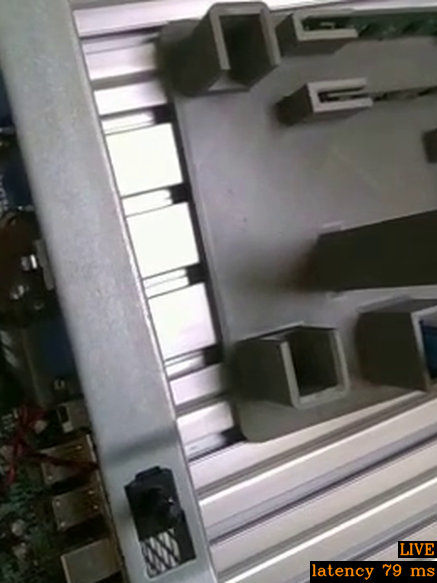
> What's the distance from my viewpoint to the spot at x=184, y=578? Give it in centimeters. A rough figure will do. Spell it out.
thirteen centimetres
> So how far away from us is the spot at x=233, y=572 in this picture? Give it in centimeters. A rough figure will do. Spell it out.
thirty-three centimetres
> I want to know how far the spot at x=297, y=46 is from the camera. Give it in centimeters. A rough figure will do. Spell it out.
thirty-two centimetres
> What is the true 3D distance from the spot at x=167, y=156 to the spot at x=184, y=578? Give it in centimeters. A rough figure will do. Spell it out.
twenty-two centimetres
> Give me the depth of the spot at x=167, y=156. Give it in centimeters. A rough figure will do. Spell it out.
thirty-two centimetres
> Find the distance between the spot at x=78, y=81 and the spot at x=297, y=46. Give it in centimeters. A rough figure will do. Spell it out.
twenty-two centimetres
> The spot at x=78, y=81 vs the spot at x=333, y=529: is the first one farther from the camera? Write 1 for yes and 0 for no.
0
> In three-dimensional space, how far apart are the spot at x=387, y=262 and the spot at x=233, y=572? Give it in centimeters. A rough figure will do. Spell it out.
sixteen centimetres
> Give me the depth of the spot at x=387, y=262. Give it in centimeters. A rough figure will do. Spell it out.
twenty-nine centimetres
